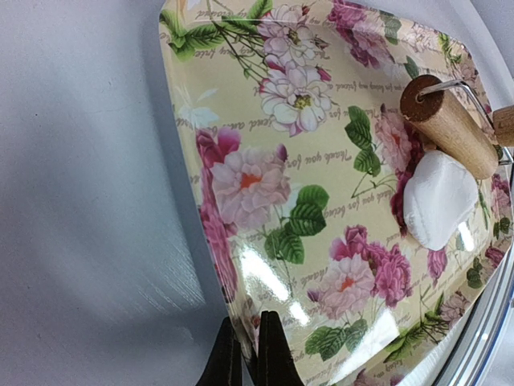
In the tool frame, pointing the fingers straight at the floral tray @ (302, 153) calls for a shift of 0.9 inches right and 2.0 inches up.
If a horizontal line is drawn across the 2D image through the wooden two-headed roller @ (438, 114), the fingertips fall below it.
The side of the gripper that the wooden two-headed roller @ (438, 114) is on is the right.
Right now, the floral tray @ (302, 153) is 2.9 inches from the gripper tips.
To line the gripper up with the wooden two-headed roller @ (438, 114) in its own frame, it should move 3.7 inches right and 2.8 inches up.
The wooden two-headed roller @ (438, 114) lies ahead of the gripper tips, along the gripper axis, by 2.2 inches.
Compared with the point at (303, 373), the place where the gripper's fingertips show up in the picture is higher.
